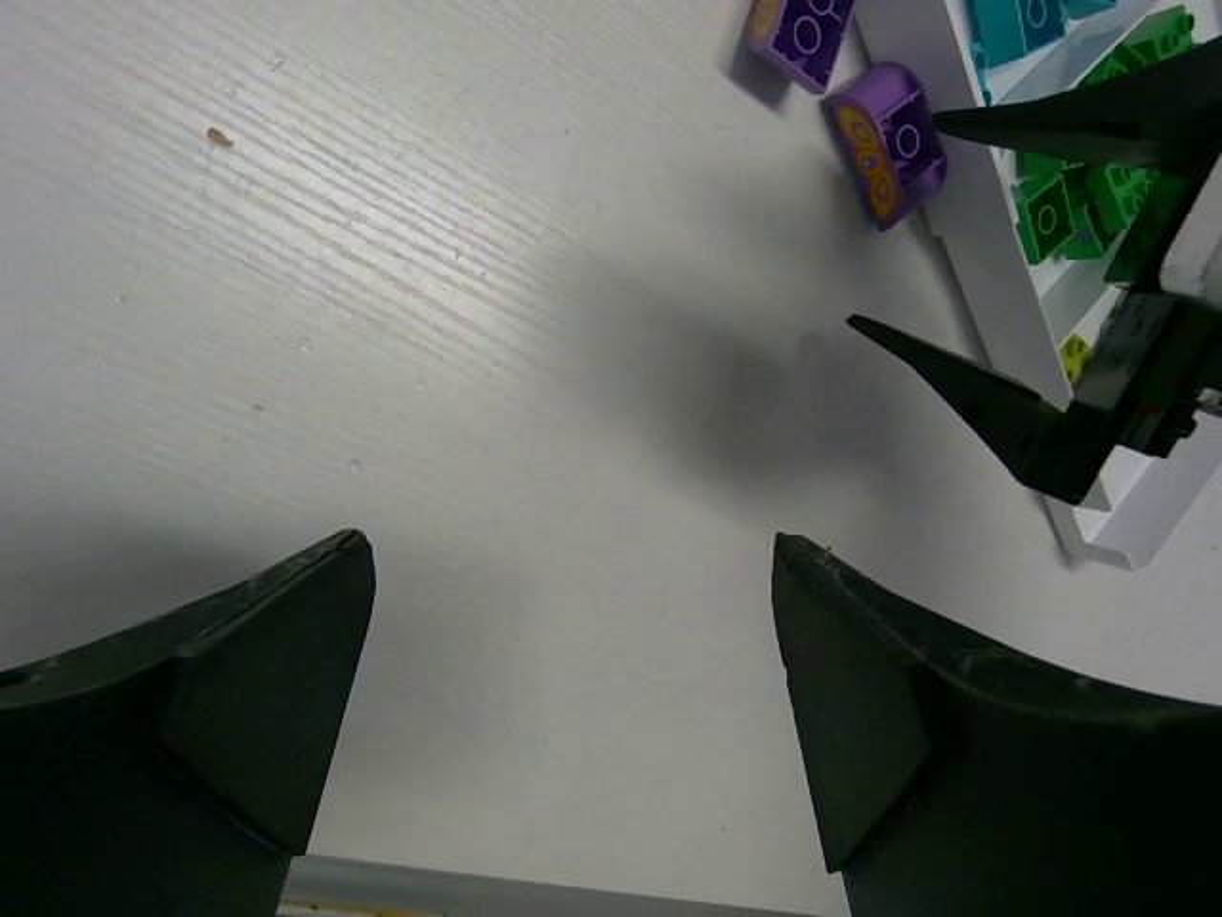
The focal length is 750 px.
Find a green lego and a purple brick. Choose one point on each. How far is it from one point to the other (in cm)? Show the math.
Green lego: at (1045, 220), depth ≈ 35.7 cm
Purple brick: at (881, 115), depth ≈ 30.3 cm
Offset in the image plane ≈ 10.3 cm
Depth offset = 35.7 - 30.3 = 5.4 cm
Distance = √(offset in the image plane² + depth offset²) = √(10.3² + 5.4²) = 11.6 cm
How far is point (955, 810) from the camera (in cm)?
7.2
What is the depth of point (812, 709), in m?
0.119
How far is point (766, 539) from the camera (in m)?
0.336
